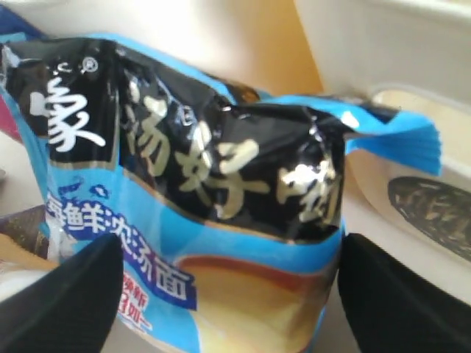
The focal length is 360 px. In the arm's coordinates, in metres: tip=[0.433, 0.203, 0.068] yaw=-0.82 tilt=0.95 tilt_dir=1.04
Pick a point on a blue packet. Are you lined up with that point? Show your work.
Blue packet: pixel (206, 191)
Going straight down, the gripper lands at: (232, 257)
Gap right in the picture ≈ 0.005 m (as if seen from straight overhead; perspective puts the point's pixel left of the landing spot)
Gap up in the picture ≈ 0.008 m
Picture right, in the arm's axes = (cos(yaw), sin(yaw)) = (cos(-0.82), sin(-0.82)) = (0.682, -0.731)
Picture up, in the arm's axes = (-sin(yaw), cos(yaw)) = (0.731, 0.682)
Move = gap right × picture right + gap up × picture up = 0.005 × (0.682, -0.731) + 0.008 × (0.731, 0.682) = (0.009, 0.002) m
Goal = tip + move = (0.433, 0.203) + (0.009, 0.002) = (0.442, 0.205) m
Distance to move = √(0.009² + 0.002²) = 0.009 m
Lined up (within 0.02 m)? 0.009 < 0.02, so yes
